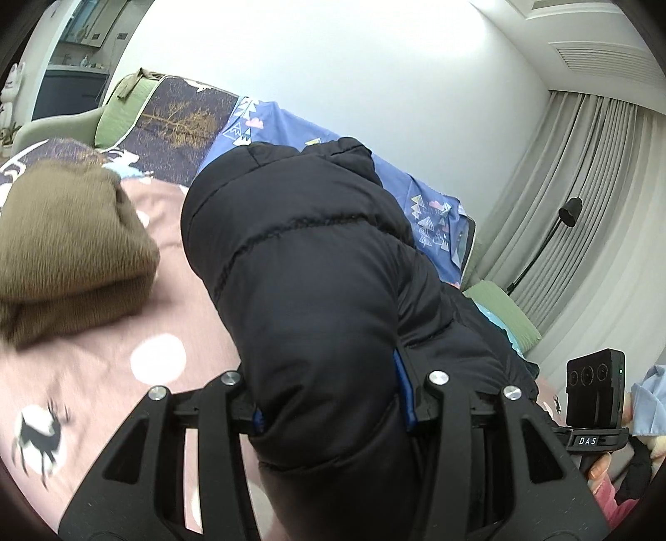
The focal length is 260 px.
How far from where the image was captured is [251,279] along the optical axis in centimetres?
9.3

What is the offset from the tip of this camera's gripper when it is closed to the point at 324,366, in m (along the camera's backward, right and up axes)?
(0.054, -0.003, 0.002)

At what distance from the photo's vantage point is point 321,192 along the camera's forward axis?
0.364ft

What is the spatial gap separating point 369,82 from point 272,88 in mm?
501

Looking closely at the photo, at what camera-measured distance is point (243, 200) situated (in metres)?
0.106

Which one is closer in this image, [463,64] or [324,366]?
[324,366]

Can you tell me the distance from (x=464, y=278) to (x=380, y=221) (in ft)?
5.144

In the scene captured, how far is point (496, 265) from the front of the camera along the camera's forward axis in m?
1.434

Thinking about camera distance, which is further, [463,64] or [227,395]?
[463,64]

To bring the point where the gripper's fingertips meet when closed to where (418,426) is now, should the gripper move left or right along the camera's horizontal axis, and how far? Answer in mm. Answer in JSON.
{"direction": "right", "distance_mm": 28}

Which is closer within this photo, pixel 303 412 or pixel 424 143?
pixel 303 412

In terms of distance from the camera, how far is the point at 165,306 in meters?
0.245

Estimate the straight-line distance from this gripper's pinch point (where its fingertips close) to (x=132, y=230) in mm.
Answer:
254

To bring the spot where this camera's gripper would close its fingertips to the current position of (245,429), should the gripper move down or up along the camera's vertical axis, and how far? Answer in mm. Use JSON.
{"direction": "down", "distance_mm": 21}

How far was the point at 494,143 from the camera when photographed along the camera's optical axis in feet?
4.345

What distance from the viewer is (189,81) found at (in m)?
0.827

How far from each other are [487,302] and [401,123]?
108.3 centimetres

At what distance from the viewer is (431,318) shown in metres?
0.129

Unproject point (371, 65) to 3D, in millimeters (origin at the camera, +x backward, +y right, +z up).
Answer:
(-1040, 201, 1052)

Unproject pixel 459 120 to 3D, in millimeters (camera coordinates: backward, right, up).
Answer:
(-1237, 772, 879)

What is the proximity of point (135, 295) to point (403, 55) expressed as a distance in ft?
5.154

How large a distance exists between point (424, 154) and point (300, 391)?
1.492 meters

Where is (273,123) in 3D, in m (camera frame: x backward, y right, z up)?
(-0.991, -0.264, 0.625)

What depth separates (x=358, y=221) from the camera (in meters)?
0.113

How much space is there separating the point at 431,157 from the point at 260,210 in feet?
4.842

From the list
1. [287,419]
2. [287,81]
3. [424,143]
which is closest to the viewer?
[287,419]

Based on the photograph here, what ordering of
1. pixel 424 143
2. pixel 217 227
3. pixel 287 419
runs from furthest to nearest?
pixel 424 143, pixel 217 227, pixel 287 419
